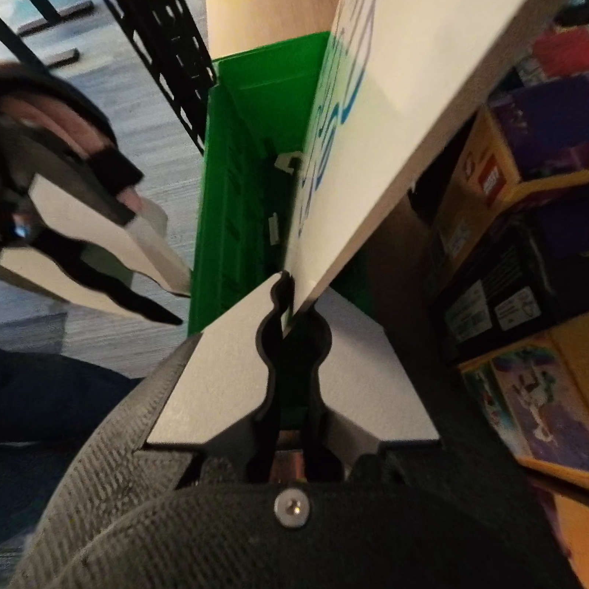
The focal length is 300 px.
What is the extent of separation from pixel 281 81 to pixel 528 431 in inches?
12.18

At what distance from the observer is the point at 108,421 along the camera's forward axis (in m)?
0.068

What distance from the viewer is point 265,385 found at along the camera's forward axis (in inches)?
3.02

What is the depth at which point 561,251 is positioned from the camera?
107 millimetres

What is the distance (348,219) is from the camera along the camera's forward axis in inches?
2.79

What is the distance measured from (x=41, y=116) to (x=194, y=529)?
0.714ft

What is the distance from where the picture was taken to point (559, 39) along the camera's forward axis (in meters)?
0.143

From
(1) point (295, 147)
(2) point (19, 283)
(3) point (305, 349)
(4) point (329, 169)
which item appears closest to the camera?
(4) point (329, 169)

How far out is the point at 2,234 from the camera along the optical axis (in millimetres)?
163

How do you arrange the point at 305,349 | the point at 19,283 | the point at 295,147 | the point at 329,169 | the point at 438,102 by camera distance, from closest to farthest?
the point at 438,102 → the point at 329,169 → the point at 19,283 → the point at 305,349 → the point at 295,147

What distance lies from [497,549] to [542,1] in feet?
0.229

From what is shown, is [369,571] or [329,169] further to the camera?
[329,169]

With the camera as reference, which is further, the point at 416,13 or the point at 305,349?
the point at 305,349

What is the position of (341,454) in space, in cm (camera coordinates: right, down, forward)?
(1.1, 3.9, 7.1)

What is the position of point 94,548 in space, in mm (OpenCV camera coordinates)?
(-31, 39, 45)

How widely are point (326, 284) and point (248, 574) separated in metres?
0.067

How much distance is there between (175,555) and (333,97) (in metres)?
0.145

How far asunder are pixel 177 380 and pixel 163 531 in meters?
0.036

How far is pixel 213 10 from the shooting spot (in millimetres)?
475

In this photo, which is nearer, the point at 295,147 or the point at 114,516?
the point at 114,516

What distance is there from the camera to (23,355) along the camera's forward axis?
22.04 inches

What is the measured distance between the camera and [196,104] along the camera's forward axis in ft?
0.928

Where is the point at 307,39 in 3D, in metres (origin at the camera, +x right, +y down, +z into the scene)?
(0.011, -0.205, 0.243)
